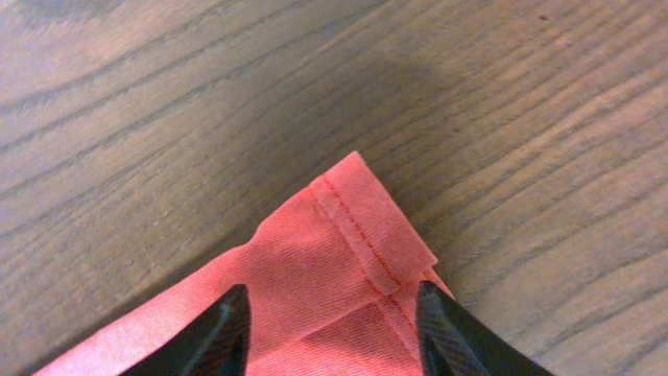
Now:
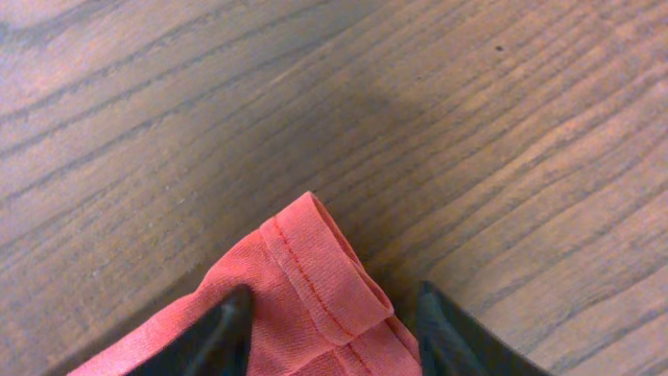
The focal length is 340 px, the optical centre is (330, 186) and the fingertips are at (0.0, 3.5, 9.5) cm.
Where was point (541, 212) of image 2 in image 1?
[577, 177]
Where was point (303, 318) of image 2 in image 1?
[352, 267]
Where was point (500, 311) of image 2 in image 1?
[531, 269]
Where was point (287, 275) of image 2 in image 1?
[338, 226]
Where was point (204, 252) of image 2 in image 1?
[254, 207]
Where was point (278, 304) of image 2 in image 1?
[327, 255]
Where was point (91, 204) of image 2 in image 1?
[150, 162]
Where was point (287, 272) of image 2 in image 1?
[338, 222]
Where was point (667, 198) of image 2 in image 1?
out of view
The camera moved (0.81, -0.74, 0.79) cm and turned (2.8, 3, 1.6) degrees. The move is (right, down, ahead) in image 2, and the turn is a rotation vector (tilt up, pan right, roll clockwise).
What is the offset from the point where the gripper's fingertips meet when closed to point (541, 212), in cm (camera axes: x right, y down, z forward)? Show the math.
In image 1: (577, 177)
Lens distortion: small
With the camera's turn undone = (577, 177) rotated by (-2.8, -3, -1.6) degrees = (551, 187)
Parallax in y = 187 - 212 = -25 px
Pixels from centre = 187 - 186 = 1 px
Depth = (focal length * move down - pixels from centre * move ahead) / parallax = (340 * (-0.74) - 1 * 0.79) / (-25) = (-251.6 - 0.79) / (-25) = -252.39 / (-25) = 10.1 cm
Right of the camera = (x - centre x) * depth / focal length = (541 - 330) * 10.1 / 340 = 6.3 cm
Down from the camera = (y - centre y) * depth / focal length = (212 - 186) * 10.1 / 340 = 0.8 cm
Offset = (right, down, depth) - fingertips = (6.3, 0.8, 10.1) - (0.0, 3.5, 9.5) = (6.3, -2.7, 0.6) cm
Would closing now pinch that exact spot? no
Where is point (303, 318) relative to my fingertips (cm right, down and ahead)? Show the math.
In image 1: (352, 267)
Lens distortion: small
With the camera's turn undone = (352, 267) rotated by (-2.8, -3, -1.6) degrees = (337, 284)
Parallax in x = 337 - 303 = 34 px
Pixels from centre = 337 - 330 = 7 px
Depth = (focal length * move right - pixels from centre * move ahead) / parallax = (340 * 0.81 - 7 * 0.79) / 34 = (275.4 - 5.53) / 34 = 269.87 / 34 = 7.9 cm
Right of the camera = (x - centre x) * depth / focal length = (303 - 330) * 7.9 / 340 = -0.6 cm
Down from the camera = (y - centre y) * depth / focal length = (318 - 186) * 7.9 / 340 = 3.1 cm
Offset = (right, down, depth) - fingertips = (-0.6, 3.1, 7.9) - (0.0, 3.5, 9.5) = (-0.6, -0.4, -1.6) cm
Would closing now pinch that exact spot? maybe
